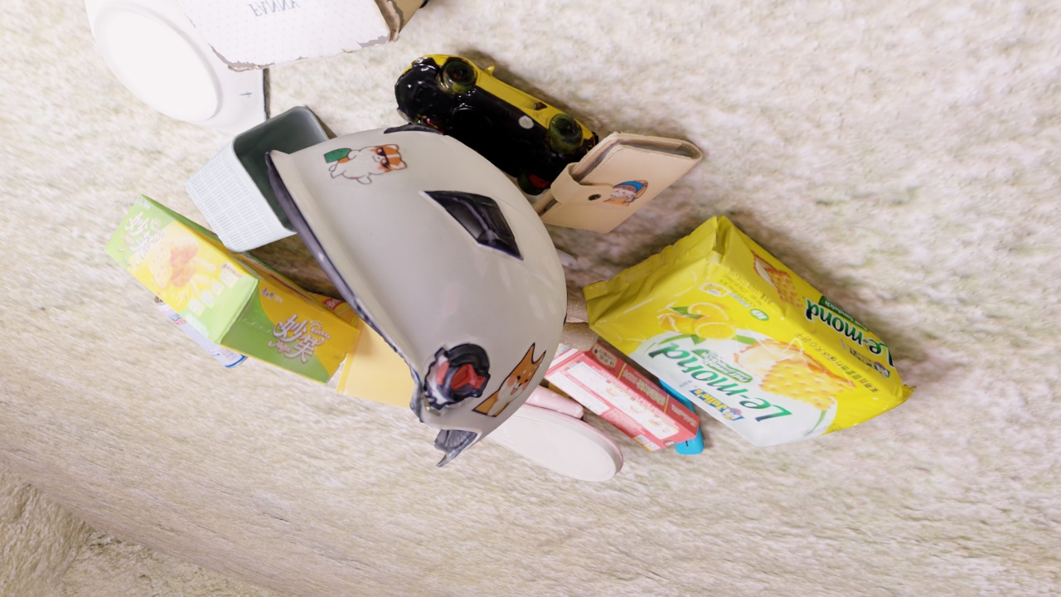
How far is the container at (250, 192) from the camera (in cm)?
67.1
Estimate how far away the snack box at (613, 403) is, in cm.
78.9
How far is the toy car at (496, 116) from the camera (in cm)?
56.1
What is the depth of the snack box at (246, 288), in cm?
75.7
